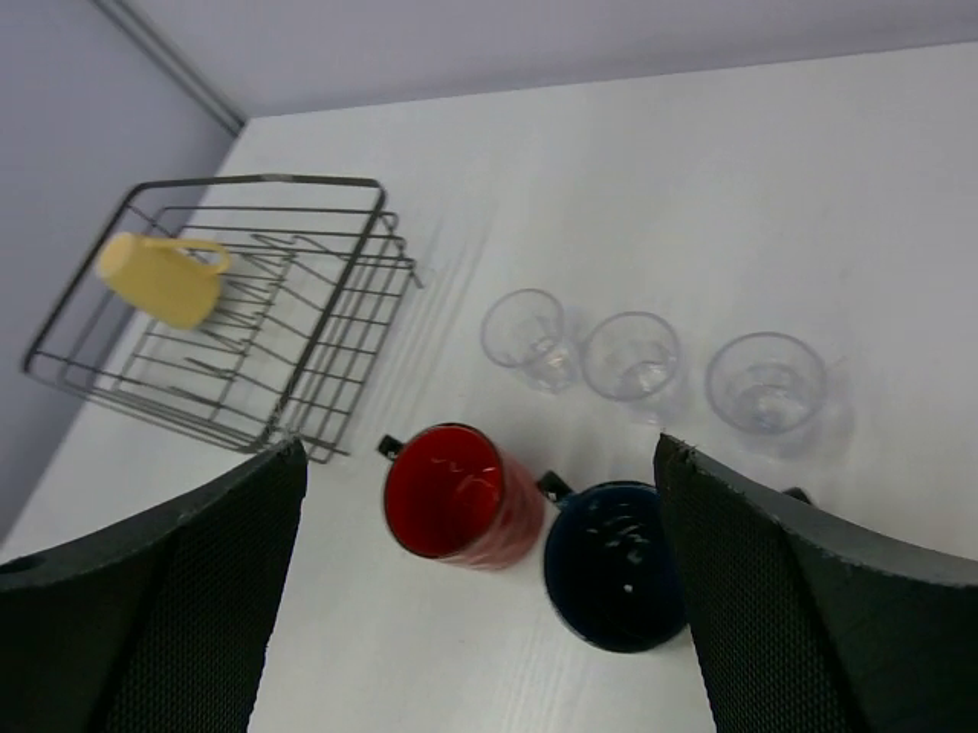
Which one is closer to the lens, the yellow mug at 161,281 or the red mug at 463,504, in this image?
the red mug
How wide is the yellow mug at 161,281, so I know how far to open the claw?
around 8.5cm
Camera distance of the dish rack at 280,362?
around 61.8cm
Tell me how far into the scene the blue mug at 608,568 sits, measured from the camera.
around 36.7cm
